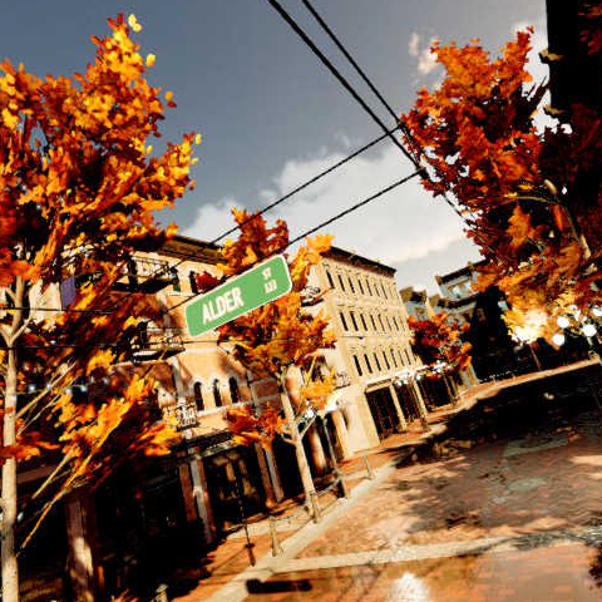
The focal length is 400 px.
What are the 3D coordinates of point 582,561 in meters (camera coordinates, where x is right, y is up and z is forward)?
(4.28, -3.92, 6.17)

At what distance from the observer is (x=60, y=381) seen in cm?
829

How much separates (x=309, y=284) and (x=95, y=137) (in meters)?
20.7

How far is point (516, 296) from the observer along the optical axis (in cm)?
1193

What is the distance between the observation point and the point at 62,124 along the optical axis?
282 inches

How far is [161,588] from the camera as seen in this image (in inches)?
318

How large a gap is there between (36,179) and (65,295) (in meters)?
6.49

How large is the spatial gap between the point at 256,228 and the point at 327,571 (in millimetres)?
10460

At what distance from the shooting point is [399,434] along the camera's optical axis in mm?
26161

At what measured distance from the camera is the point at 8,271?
7362mm

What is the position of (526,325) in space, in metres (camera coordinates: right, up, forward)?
(5.63, -0.58, 9.82)

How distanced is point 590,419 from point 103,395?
52.5 ft

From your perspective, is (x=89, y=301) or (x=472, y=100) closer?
(x=89, y=301)

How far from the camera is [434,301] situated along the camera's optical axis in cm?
4776

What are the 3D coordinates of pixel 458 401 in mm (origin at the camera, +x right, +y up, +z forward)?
(13690, -8607, 34773)

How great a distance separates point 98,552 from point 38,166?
1022 cm

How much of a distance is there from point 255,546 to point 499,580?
7.69 m

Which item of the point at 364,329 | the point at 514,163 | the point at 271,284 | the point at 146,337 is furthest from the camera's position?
the point at 364,329

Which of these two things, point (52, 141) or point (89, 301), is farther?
point (89, 301)

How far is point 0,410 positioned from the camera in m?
6.30

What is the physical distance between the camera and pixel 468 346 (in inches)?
1372

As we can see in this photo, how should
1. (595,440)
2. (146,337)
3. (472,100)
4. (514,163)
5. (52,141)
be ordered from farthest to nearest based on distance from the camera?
(146,337) > (595,440) > (472,100) > (514,163) > (52,141)

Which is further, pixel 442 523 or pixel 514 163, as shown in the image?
pixel 442 523
